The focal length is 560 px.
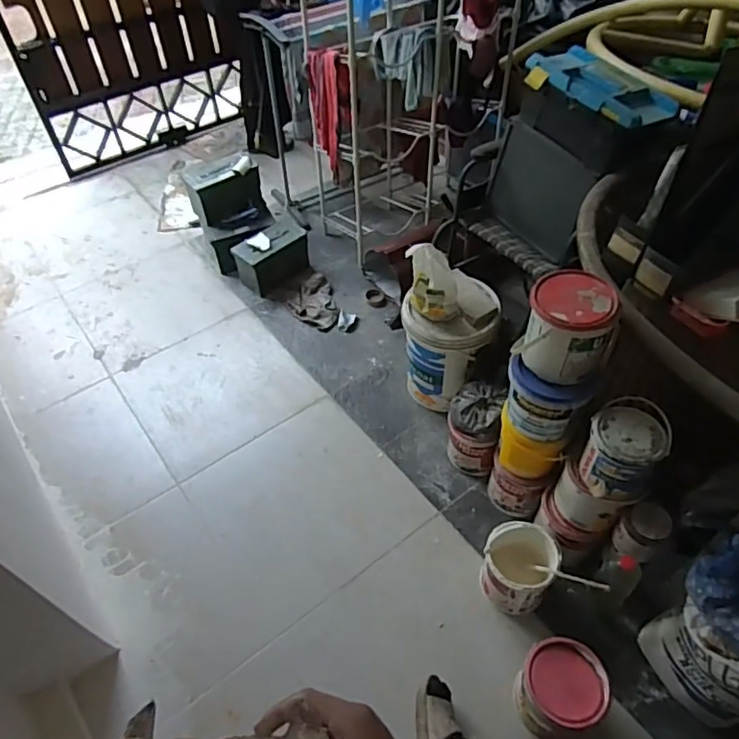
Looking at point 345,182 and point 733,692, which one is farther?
point 345,182

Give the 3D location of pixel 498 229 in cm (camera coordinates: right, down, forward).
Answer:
(43.5, -47.1, 190.4)

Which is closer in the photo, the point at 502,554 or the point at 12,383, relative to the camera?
the point at 502,554

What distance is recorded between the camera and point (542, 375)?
52.11 inches

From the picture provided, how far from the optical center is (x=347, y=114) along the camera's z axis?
6.640 ft

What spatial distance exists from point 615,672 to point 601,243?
107.7 cm

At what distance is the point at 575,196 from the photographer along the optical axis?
5.360ft

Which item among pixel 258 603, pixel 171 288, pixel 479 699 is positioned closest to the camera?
pixel 479 699

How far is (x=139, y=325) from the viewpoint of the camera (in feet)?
7.593

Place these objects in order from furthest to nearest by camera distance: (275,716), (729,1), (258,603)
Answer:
(729,1), (258,603), (275,716)

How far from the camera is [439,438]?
192.6 cm

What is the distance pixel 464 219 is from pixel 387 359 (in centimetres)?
58.6

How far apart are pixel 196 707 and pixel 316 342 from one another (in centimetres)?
126.4

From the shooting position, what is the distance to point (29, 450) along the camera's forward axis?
1950 millimetres

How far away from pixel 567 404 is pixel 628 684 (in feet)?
2.394

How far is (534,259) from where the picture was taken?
1.798 metres

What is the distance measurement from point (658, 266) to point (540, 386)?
0.367m

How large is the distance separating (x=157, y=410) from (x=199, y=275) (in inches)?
28.64

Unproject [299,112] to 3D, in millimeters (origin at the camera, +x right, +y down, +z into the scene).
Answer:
(-293, -1081, 2371)

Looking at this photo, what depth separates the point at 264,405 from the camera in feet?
6.616

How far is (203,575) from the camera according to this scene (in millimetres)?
1621

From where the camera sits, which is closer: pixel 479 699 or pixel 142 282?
pixel 479 699

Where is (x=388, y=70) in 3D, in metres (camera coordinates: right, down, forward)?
(0.074, -1.183, 2.235)
